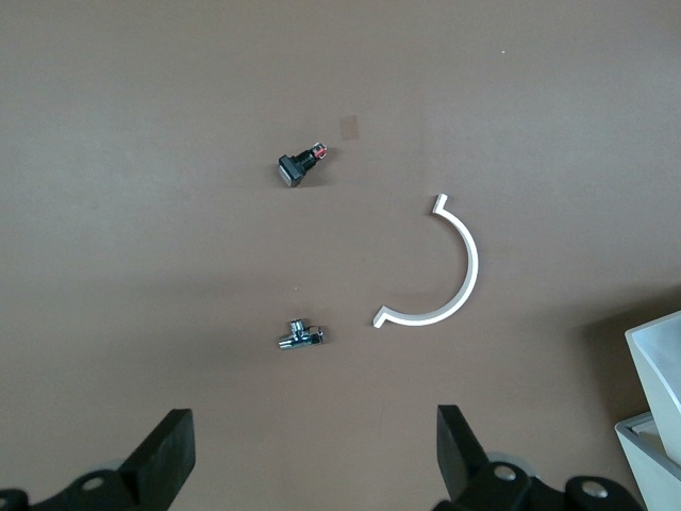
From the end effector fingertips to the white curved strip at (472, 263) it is 41.1cm.
